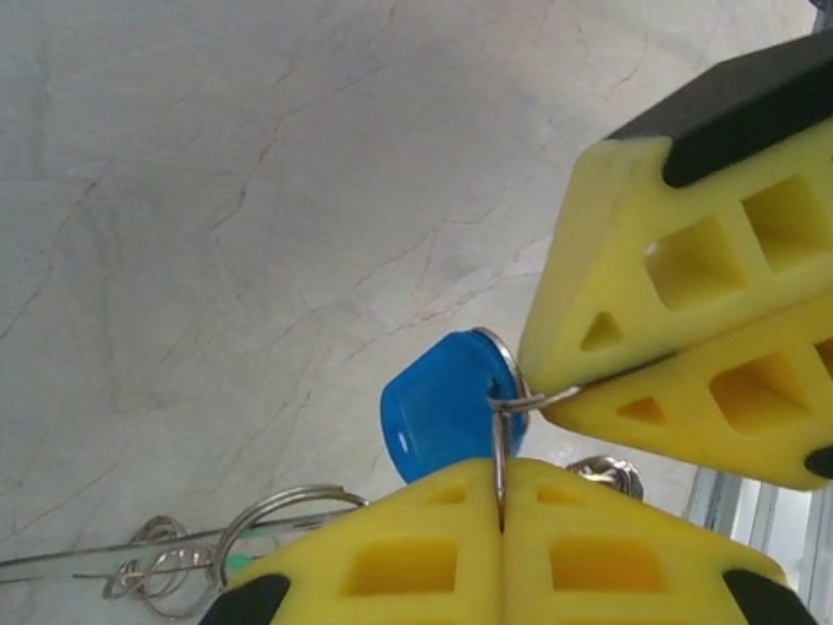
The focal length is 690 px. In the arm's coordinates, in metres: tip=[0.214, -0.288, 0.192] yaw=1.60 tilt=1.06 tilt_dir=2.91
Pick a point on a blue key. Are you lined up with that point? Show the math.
Blue key: at (458, 426)
Where the gripper would land if lowered straight down: (286, 595)
Error right in the picture: about -0.003 m
Error up in the picture: about 0.012 m
Picture right, in the arm's axes = (cos(yaw), sin(yaw)) = (cos(1.60), sin(1.60)) = (-0.029, 1.000)
Picture up, in the arm's axes = (-sin(yaw), cos(yaw)) = (-1.000, -0.029)
Move = error right * picture right + error up * picture up = -0.003 * (-0.029, 1.000) + 0.012 * (-1.000, -0.029) = (-0.012, -0.003) m
New position = tip + move = (0.214, -0.288) + (-0.012, -0.003) = (0.202, -0.291) m
Length of the move = sqrt((-0.012)^2 + (-0.003)^2) = 0.012 m
Lined up (within 0.02 m)? 0.012 < 0.02, so yes
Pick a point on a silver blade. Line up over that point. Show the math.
Silver blade: at (94, 560)
Where the gripper would land if lowered straight down: (286, 595)
Error right in the picture: about -0.060 m
Error up in the picture: about 0.008 m
Picture right, in the arm's axes = (cos(yaw), sin(yaw)) = (cos(1.60), sin(1.60)) = (-0.029, 1.000)
Picture up, in the arm's axes = (-sin(yaw), cos(yaw)) = (-1.000, -0.029)
Move = error right * picture right + error up * picture up = -0.060 * (-0.029, 1.000) + 0.008 * (-1.000, -0.029) = (-0.006, -0.060) m
New position = tip + move = (0.214, -0.288) + (-0.006, -0.060) = (0.208, -0.348) m
Length of the move = sqrt((-0.006)^2 + (-0.060)^2) = 0.060 m
Already lined up (within 0.02 m)? 0.060 >= 0.02, so no
